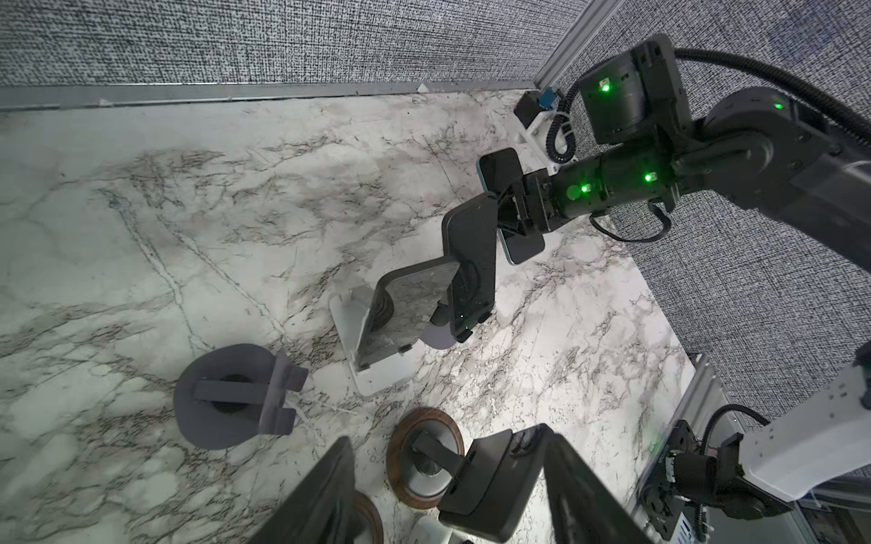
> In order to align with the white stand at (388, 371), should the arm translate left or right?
The white stand at (388, 371)? left.
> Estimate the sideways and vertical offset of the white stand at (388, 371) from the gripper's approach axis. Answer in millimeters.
To line the gripper up with the white stand at (388, 371) in its own frame, it should move 64 millimeters to the left and 155 millimeters down.
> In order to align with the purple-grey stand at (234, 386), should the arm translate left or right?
The purple-grey stand at (234, 386)? left.
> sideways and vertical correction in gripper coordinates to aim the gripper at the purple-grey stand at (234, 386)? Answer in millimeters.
Move 183 millimeters to the left and 109 millimeters down.
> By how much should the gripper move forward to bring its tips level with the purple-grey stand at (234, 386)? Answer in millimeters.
I'd say 138 millimeters.
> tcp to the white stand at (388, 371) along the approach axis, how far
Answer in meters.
About 0.205 meters.
